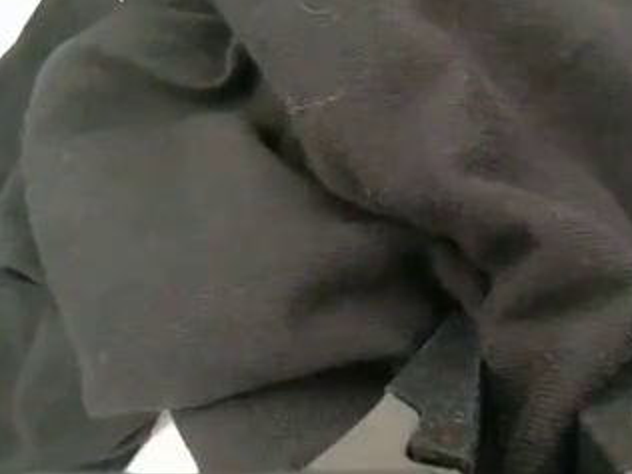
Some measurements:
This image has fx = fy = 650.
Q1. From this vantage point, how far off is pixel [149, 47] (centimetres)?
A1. 16.4 cm

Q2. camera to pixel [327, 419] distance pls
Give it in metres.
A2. 0.121 m

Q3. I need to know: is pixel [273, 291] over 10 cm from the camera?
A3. yes

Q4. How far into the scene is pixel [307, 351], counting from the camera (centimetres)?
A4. 11.8 cm

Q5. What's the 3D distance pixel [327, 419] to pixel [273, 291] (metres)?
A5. 0.026 m

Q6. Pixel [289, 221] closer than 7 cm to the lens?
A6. no

